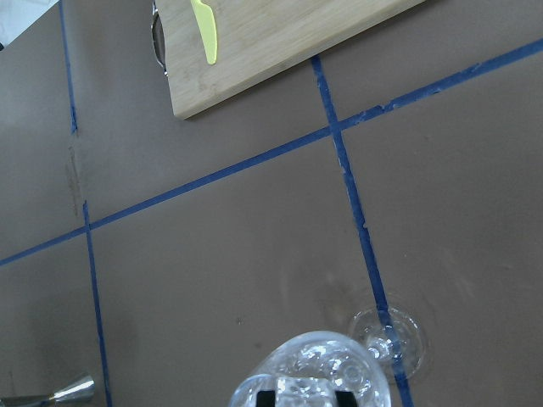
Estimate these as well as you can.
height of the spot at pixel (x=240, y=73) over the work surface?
approx. 17 mm

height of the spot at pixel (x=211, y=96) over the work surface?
approx. 16 mm

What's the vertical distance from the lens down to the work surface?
approx. 371 mm

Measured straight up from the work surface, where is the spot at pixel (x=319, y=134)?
approx. 0 mm

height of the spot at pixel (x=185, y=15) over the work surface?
approx. 17 mm

